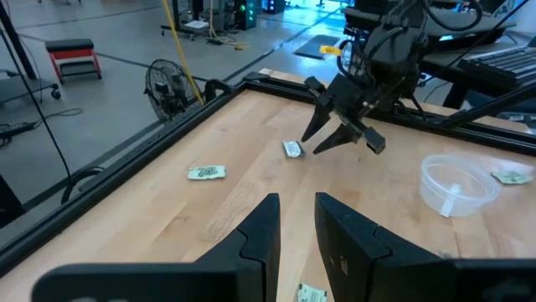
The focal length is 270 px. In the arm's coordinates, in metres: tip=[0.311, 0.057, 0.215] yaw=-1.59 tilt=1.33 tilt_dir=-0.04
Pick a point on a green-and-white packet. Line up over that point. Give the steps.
Green-and-white packet: at (209, 172)
Where the gripper would land: below the picture
Gap right in the picture ~ -0.092 m
Gap up in the picture ~ 0.280 m
Picture right, in the arm's axes = (cos(yaw), sin(yaw)) = (cos(-1.59), sin(-1.59)) = (-0.019, -1.000)
Picture up, in the arm's axes = (-sin(yaw), cos(yaw)) = (1.000, -0.019)
Move = gap right * picture right + gap up * picture up = -0.092 * (-0.019, -1.000) + 0.280 * (1.000, -0.019) = (0.282, 0.087) m
New position = tip + move = (0.311, 0.057) + (0.282, 0.087) = (0.593, 0.144) m
Length of the move = sqrt(0.282**2 + 0.087**2) = 0.295 m
Already lined up (within 0.02 m)? 0.295 >= 0.02, so no
